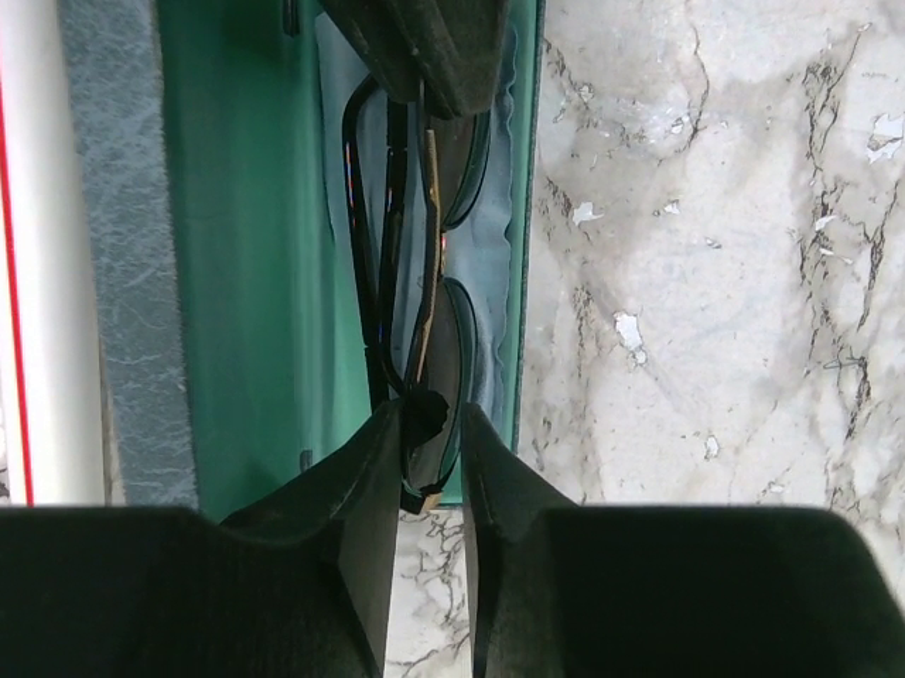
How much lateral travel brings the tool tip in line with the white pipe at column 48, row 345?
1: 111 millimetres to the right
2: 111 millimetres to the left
2
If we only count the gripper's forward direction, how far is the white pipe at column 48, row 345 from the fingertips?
20 millimetres
